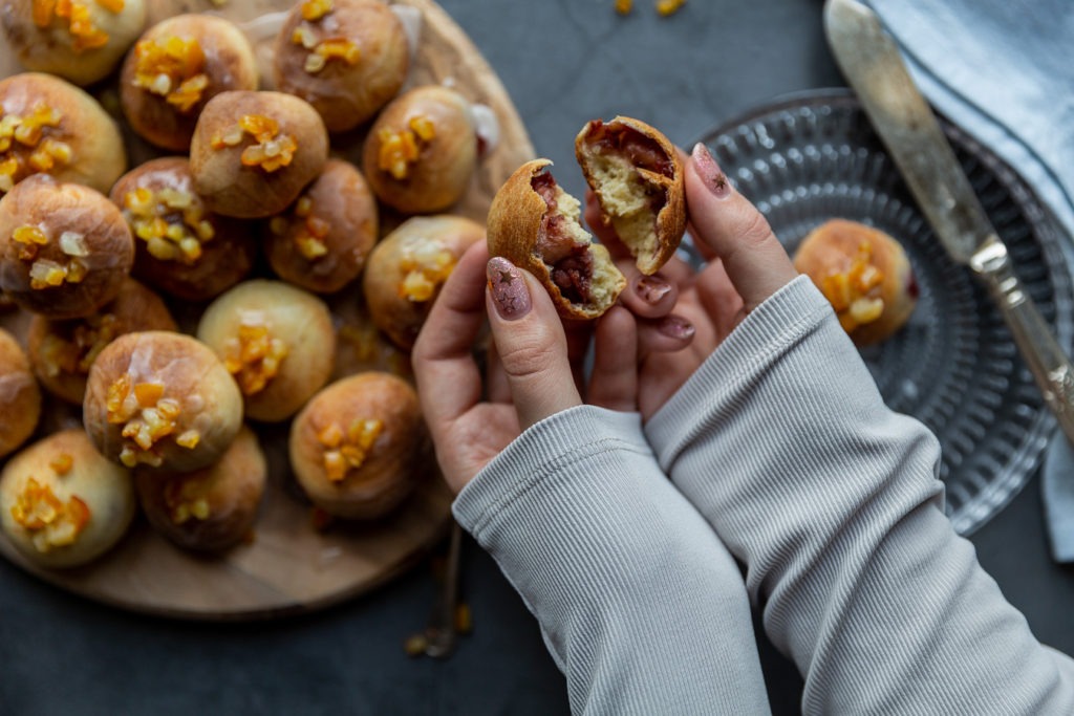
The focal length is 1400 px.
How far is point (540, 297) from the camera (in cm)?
43.9
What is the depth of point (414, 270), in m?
0.526
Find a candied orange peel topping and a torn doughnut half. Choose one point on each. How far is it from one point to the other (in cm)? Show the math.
Candied orange peel topping: at (144, 419), depth ≈ 49.5 cm
Torn doughnut half: at (552, 242), depth ≈ 44.3 cm
Gap across the image ≈ 15.5 cm
Depth gap = 49.5 - 44.3 = 5.2 cm
Straight-line distance = sqrt(gap across the image^2 + depth gap^2) = sqrt(15.5^2 + 5.2^2) = 16.3 cm
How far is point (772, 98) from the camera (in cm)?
58.4
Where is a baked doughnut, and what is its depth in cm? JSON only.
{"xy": [162, 403], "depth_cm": 49.6}
